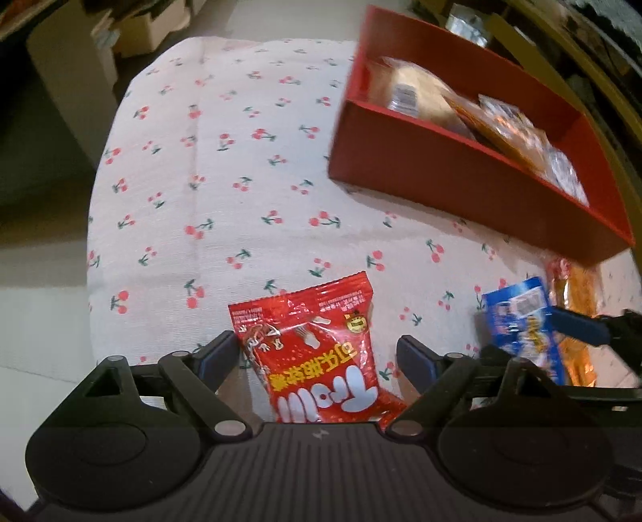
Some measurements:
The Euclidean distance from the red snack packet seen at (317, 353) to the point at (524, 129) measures 18 centimeters.
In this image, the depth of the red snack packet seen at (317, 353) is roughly 14 centimeters.
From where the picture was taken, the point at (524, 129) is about 14 centimeters away.
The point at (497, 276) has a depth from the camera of 20 centimeters.
